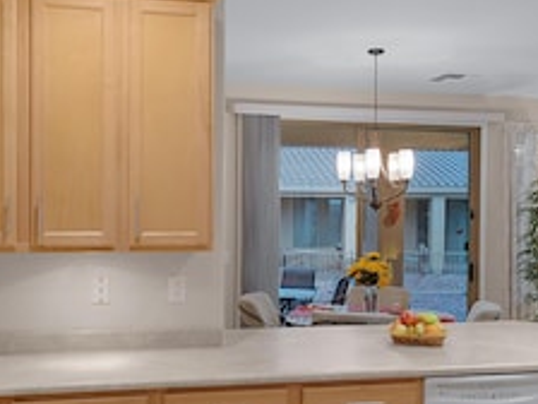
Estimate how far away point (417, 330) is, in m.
3.365
